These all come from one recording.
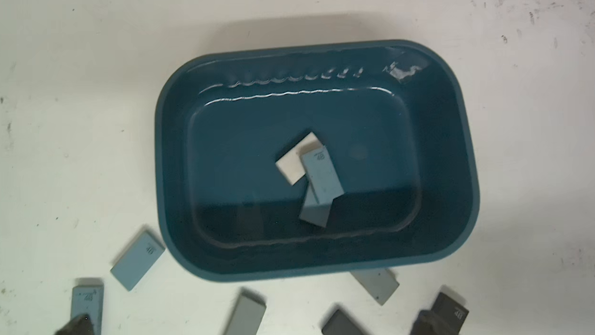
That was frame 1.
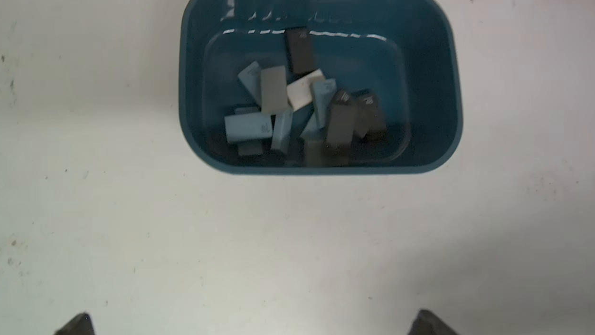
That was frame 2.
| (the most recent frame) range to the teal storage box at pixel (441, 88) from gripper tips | 288mm. |
